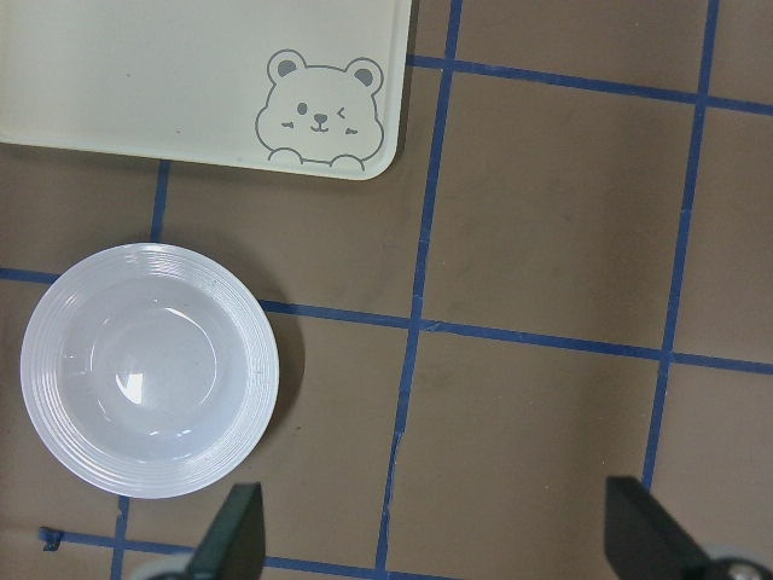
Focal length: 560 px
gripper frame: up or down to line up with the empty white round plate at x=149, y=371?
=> Down.
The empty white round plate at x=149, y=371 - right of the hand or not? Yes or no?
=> No
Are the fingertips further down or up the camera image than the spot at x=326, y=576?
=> Up.
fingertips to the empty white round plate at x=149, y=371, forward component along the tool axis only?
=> About 0.343 m.
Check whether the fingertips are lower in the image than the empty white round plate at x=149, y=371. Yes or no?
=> Yes.
